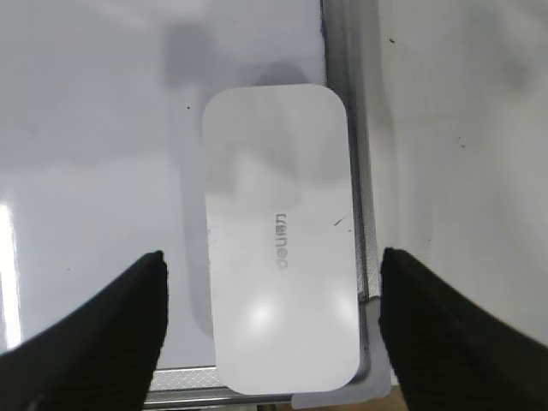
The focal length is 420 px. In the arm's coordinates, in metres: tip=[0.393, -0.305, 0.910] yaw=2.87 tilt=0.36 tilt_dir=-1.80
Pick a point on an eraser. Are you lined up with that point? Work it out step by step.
Eraser: at (279, 236)
Spot straight below the gripper: (271, 244)
Offset right in the image ≈ 0.003 m
Offset up in the image ≈ 0.003 m
Image right, in the arm's axes = (cos(yaw), sin(yaw)) = (cos(2.87), sin(2.87)) = (-0.963, 0.268)
Image up, in the arm's axes = (-sin(yaw), cos(yaw)) = (-0.268, -0.963)
Move = offset right · image right + offset up · image up = 0.003 · (-0.963, 0.268) + 0.003 · (-0.268, -0.963) = (-0.004, -0.002) m
New position = tip + move = (0.393, -0.305) + (-0.004, -0.002) = (0.389, -0.307) m
Length of the move = √((-0.004)² + (-0.002)²) = 0.004 m
Lined up (within 0.02 m)? 0.004 < 0.02, so yes
